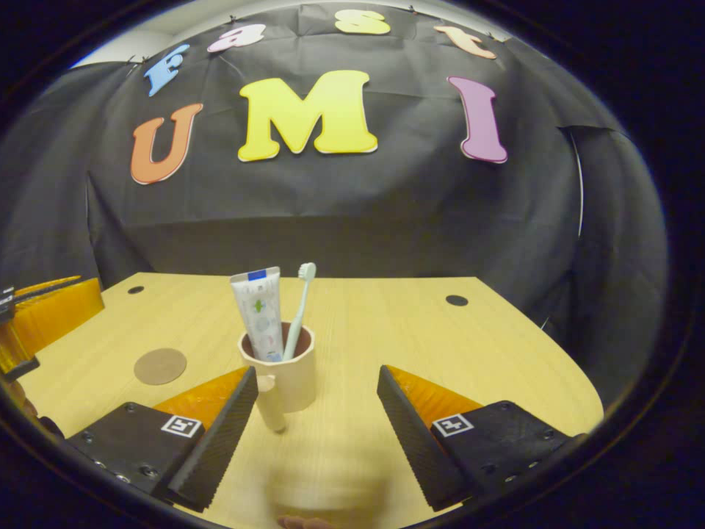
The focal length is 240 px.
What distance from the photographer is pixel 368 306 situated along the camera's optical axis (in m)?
0.463

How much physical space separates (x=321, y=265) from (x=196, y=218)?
1.207ft

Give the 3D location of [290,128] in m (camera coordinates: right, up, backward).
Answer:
(-0.139, 0.388, -0.482)

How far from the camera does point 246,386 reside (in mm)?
107

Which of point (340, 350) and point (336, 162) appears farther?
point (336, 162)

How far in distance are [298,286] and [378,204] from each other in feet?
0.952

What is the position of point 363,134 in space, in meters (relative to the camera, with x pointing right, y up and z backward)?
(0.039, 0.356, -0.487)

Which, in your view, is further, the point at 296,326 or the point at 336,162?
the point at 336,162

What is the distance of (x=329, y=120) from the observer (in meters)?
0.478

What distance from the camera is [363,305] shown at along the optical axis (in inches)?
18.47

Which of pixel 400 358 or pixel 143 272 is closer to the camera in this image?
pixel 400 358

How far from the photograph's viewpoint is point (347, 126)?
0.482 m

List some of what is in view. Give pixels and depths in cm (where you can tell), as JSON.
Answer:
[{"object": "cream cup", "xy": [283, 378], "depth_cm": 18.1}, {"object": "round brown coaster", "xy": [160, 365], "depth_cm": 23.3}, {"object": "wooden desktop", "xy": [358, 323], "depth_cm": 40.6}, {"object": "pale toothbrush", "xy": [299, 308]}, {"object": "white toothpaste tube", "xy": [261, 312], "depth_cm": 17.7}]

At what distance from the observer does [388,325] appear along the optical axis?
0.401m

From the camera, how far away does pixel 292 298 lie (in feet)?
1.579

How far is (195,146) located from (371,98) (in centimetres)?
50.0

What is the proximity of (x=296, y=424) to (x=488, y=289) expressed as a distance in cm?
55.7

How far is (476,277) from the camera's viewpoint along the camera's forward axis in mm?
617
